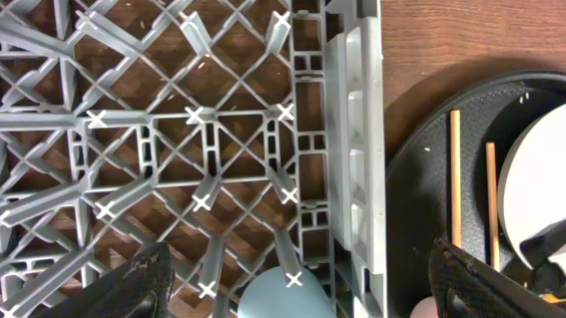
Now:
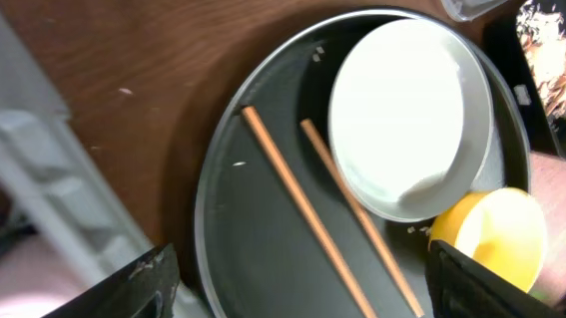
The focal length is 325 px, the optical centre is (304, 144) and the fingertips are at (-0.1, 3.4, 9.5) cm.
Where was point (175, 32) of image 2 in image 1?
[431, 31]
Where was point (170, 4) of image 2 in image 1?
[438, 11]
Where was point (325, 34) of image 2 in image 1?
[536, 85]
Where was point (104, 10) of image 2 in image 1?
out of view
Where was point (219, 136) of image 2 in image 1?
[425, 123]
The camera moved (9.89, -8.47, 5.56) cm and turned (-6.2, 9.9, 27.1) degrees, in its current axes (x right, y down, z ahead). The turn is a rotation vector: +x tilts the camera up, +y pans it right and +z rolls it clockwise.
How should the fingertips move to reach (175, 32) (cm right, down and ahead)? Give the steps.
In image 1: (431, 31)
Lens distortion: small
Without the rotation = (431, 31) rotated by (6.2, -9.9, -27.1) degrees = (303, -38)
Shift in x = 303 - 175 = 128 px
Pixels from centre = 303 - 304 = -1 px
Depth = (focal length · move right - pixels from centre · move ahead) / shift = (325 · 9.89 - (-1) · 5.56) / 128 = (3214.25 - (-5.56)) / 128 = 3219.81 / 128 = 25.2 cm
Right of the camera ≈ -10.1 cm
Down from the camera ≈ -8.8 cm
Offset = (right, down, depth) - fingertips = (-10.1, -8.8, 25.2) - (-0.1, 3.4, 9.5) = (-10.0, -12.2, 15.7) cm
If I closed now, would that point be between the fingertips? no
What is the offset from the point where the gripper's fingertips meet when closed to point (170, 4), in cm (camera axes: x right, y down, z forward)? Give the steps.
In image 1: (438, 11)
Lens distortion: small
Without the rotation = (438, 11) rotated by (6.2, -9.9, -27.1) degrees = (301, -61)
Shift in x = 301 - 170 = 131 px
Pixels from centre = 301 - 304 = -3 px
Depth = (focal length · move right - pixels from centre · move ahead) / shift = (325 · 9.89 - (-3) · 5.56) / 131 = (3214.25 - (-16.68)) / 131 = 3230.93 / 131 = 24.7 cm
Right of the camera = (x - centre x) · depth / focal length = (170 - 304) · 24.7 / 325 = -10.2 cm
Down from the camera = (y - centre y) · depth / focal length = (4 - 144) · 24.7 / 325 = -10.6 cm
Offset = (right, down, depth) - fingertips = (-10.2, -10.6, 24.7) - (-0.1, 3.4, 9.5) = (-10.1, -14.0, 15.2) cm
If I closed now, would that point be between the fingertips? no
